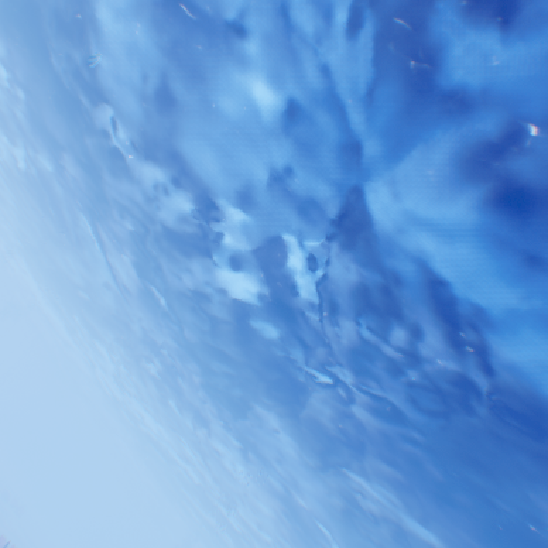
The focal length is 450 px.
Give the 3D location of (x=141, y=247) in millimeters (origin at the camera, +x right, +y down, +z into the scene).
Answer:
(-5887, -1256, 19939)

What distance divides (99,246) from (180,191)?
39.4ft

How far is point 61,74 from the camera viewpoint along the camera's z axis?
16.3m

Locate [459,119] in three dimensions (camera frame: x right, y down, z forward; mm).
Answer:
(2867, -2420, 6813)

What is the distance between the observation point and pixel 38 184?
27.1 meters

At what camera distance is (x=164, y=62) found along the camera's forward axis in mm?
11318

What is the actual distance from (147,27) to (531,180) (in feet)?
31.9

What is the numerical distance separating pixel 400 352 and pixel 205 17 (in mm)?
8885

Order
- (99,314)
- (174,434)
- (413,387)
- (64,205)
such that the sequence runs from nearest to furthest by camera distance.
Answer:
(413,387), (64,205), (99,314), (174,434)

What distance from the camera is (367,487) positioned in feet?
54.0

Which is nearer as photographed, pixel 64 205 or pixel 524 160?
pixel 524 160

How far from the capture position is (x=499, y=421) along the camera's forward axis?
32.8ft

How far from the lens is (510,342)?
8.60 meters

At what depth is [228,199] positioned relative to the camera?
12772 mm

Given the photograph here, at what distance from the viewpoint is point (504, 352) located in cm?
883

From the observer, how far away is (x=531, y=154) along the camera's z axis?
6.40 meters

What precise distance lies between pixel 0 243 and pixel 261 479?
4649cm

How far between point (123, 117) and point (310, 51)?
348 inches

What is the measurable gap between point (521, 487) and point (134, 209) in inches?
603

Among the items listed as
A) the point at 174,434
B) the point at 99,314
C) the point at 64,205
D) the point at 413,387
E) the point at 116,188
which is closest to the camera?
the point at 413,387

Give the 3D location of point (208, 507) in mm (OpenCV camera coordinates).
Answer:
(-5901, 20346, 42615)

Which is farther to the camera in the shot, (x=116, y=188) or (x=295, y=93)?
(x=116, y=188)

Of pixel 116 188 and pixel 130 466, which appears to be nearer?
pixel 116 188
